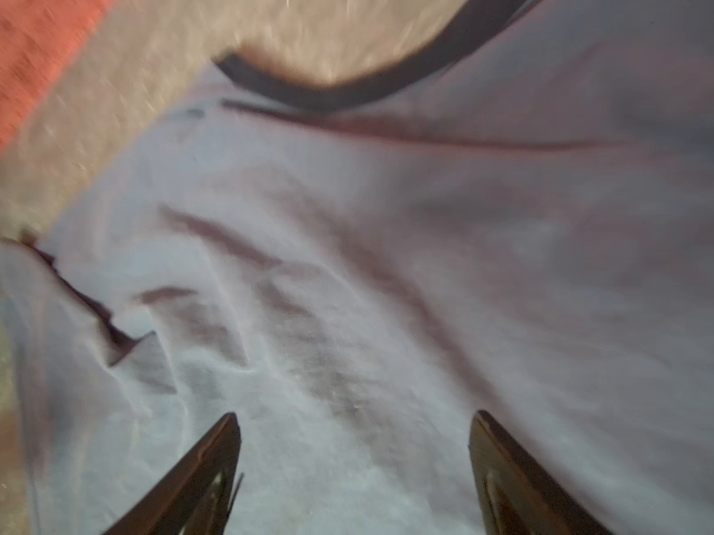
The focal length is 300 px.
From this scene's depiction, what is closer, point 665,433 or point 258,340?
point 665,433

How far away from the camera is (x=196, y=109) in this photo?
9.18 inches

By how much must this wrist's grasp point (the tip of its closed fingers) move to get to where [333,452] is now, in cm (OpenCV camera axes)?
(-1.1, 5.5, 8.6)

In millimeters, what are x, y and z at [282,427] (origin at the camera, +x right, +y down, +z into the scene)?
(-49, 97, 197)

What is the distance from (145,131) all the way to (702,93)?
0.355 meters

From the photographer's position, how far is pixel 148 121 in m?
0.259

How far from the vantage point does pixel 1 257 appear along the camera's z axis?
38.6 cm

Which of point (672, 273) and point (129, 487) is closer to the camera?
point (672, 273)

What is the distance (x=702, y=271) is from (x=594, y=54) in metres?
0.094

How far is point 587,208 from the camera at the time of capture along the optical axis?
13.2 centimetres

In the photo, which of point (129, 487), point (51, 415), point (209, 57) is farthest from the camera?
point (51, 415)

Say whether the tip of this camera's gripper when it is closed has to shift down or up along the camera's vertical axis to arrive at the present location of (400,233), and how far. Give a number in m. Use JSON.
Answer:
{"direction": "up", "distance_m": 0.066}

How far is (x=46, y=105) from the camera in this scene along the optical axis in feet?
1.111

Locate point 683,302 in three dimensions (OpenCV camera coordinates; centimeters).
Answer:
(12.7, 1.2, 12.0)

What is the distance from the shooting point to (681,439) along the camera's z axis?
4.75 inches

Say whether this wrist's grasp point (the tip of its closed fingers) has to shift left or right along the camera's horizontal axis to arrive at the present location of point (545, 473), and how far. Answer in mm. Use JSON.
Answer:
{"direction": "right", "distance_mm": 46}

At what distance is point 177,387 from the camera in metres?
0.239

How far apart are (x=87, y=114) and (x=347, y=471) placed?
0.397m

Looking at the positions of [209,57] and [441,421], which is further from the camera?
[209,57]

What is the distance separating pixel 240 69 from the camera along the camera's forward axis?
21.4 centimetres

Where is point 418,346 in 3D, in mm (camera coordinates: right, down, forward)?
(33, 39, 161)

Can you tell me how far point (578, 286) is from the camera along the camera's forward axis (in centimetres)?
13.4

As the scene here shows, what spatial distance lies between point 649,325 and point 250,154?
23.2 centimetres

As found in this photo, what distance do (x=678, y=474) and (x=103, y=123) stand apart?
462 millimetres

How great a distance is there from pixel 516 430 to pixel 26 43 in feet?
1.828

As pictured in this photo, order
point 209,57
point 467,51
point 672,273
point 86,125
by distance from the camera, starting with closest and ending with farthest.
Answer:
point 672,273
point 467,51
point 209,57
point 86,125

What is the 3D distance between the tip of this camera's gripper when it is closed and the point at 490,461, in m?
0.041
